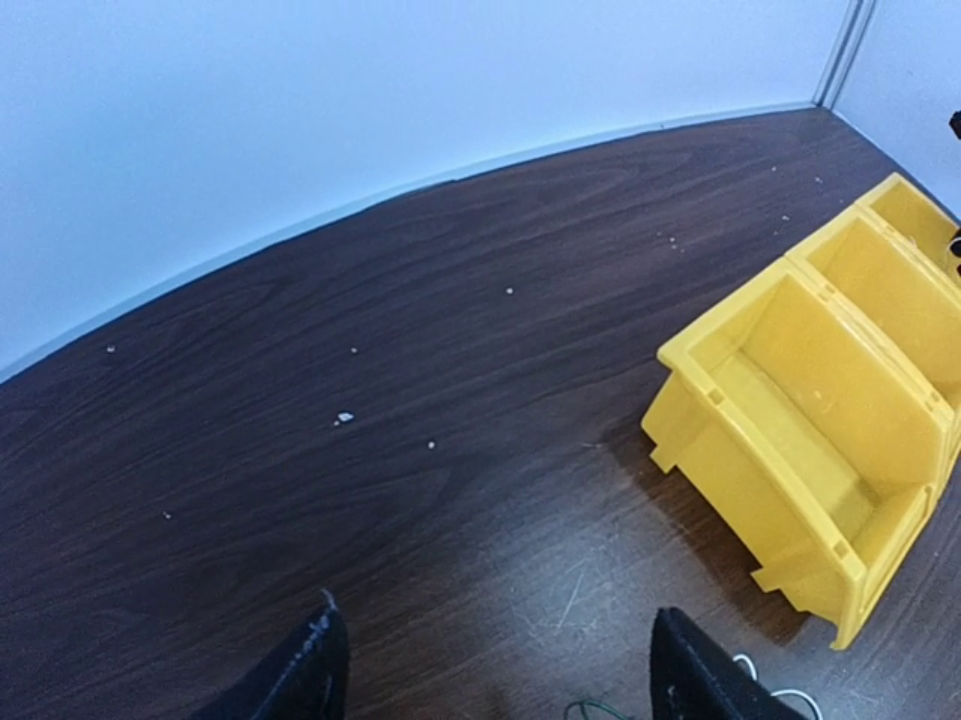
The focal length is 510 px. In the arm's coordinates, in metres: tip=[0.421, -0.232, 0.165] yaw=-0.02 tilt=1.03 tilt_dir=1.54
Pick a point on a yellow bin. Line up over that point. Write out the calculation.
Yellow bin: at (805, 408)
Spot straight below the gripper: (492, 662)
Offset right in the picture ≈ 0.201 m
Offset up in the picture ≈ 0.135 m
Picture right, in the arm's axes = (cos(yaw), sin(yaw)) = (cos(-0.02), sin(-0.02)) = (1.000, -0.020)
Picture up, in the arm's axes = (-sin(yaw), cos(yaw)) = (0.020, 1.000)
Move = offset right × picture right + offset up × picture up = 0.201 × (1.000, -0.020) + 0.135 × (0.020, 1.000) = (0.204, 0.131) m
Goal = tip + move = (0.421, -0.232) + (0.204, 0.131) = (0.625, -0.101) m
Length of the move = √(0.204² + 0.131²) = 0.242 m
Lined up already (within 0.02 m)? 0.242 ≥ 0.02, so no
